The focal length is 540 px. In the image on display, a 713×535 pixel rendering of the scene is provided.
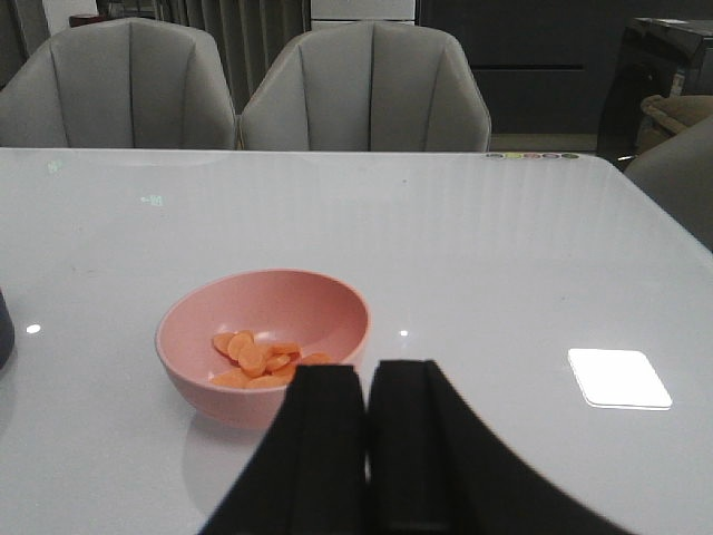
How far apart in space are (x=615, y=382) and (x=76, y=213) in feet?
1.950

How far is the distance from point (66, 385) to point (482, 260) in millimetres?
363

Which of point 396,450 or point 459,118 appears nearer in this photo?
point 396,450

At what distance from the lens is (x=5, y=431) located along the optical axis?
34.2cm

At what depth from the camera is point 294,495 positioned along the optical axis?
0.080 m

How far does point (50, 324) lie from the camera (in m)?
0.442

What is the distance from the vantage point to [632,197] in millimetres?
653

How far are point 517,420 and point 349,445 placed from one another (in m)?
0.280

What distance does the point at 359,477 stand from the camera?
0.086 meters

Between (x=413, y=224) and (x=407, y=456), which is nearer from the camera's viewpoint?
(x=407, y=456)

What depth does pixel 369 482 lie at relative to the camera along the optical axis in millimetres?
89

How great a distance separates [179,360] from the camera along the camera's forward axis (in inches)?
13.57

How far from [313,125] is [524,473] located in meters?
1.024

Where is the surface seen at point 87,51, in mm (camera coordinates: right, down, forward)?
(-529, -395, 1066)

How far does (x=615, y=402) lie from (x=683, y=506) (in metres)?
0.077

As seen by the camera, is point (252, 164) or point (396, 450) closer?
point (396, 450)

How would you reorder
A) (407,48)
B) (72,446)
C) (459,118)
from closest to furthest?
1. (72,446)
2. (459,118)
3. (407,48)

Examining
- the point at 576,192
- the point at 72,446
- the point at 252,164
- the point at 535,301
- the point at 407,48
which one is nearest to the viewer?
the point at 72,446

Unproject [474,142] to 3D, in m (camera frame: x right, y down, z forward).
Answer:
(0.194, -0.195, 0.934)

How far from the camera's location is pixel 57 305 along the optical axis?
46.7 cm

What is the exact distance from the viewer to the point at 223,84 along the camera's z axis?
1.024 meters

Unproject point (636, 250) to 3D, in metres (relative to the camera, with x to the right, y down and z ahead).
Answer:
(0.271, -0.006, 0.540)

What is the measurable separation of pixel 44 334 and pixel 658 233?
58.1 cm
